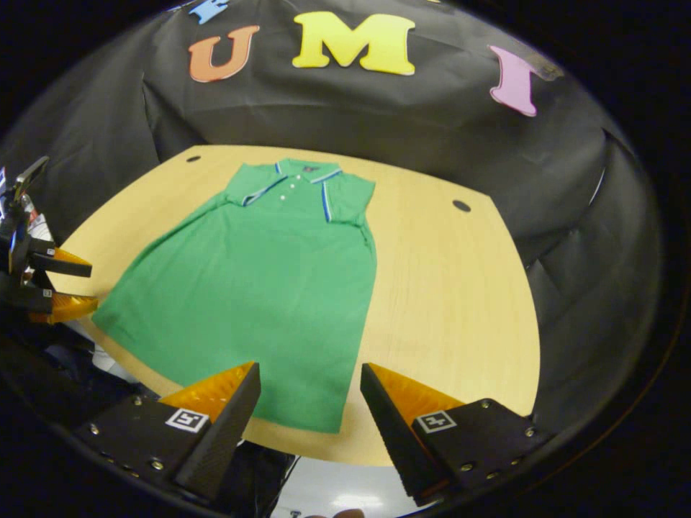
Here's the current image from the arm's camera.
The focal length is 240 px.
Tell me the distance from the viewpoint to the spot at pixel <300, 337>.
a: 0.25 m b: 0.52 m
a
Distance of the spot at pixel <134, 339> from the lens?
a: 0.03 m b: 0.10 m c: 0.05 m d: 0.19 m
d
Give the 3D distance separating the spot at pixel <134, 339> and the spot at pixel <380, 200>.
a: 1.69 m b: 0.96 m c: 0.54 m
c
